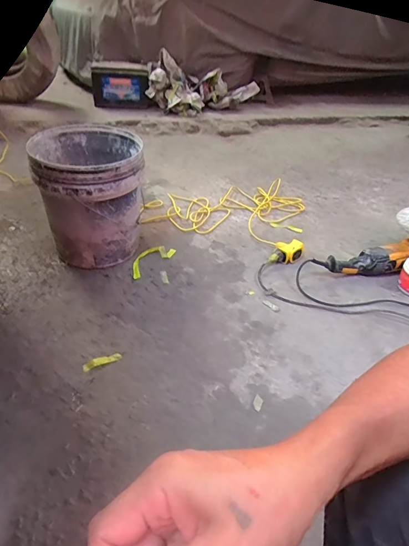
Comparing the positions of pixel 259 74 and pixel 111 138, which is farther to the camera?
pixel 259 74

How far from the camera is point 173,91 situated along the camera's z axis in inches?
77.46

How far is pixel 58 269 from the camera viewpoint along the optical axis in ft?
3.527

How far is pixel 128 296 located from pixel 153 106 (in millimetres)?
1348

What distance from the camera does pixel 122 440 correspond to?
0.714 metres

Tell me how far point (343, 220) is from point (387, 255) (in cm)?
35.4

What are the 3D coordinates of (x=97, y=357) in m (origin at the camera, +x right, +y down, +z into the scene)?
(-0.245, 0.193, 0.862)

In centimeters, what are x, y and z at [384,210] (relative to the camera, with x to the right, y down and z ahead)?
(74.5, -25.8, 155.5)

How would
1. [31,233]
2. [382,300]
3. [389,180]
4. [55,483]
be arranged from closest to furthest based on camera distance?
[55,483]
[382,300]
[31,233]
[389,180]

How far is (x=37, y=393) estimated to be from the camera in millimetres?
775

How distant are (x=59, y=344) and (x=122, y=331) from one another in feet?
0.476

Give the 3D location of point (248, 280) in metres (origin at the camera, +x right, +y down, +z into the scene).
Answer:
(0.128, 0.022, 1.094)

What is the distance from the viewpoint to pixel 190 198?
1434 mm

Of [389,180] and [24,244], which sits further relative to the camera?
[389,180]

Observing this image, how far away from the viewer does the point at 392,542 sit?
0.304 meters

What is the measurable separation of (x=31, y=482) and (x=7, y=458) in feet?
0.222

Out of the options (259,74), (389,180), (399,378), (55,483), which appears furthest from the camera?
(259,74)

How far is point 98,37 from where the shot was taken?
6.415ft

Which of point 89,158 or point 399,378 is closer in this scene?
point 399,378

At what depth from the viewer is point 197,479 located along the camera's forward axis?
0.199 metres

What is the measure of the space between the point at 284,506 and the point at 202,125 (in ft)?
6.658

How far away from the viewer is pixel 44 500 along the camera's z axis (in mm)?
627

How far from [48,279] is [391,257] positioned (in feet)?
3.255
